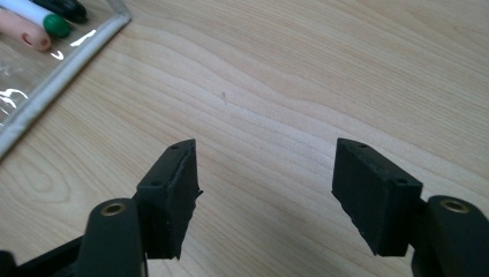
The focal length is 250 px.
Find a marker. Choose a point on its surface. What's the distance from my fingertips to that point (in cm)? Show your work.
Where the fingertips would meet: pixel (263, 153), depth ≈ 11.2 cm
Marker: pixel (17, 27), depth ≈ 18.5 cm
Ahead = object depth - fingertip depth = 18.5 - 11.2 = 7.3 cm
Right of the fingertips ≈ -17.6 cm
Down from the fingertips ≈ -8.9 cm
Distance = √(ahead² + right² + down²) = √(7.3² + (-17.6)² + (-8.9)²) = 21.0 cm
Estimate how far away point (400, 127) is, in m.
0.148
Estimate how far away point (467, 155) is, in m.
0.138
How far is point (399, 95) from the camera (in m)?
0.157
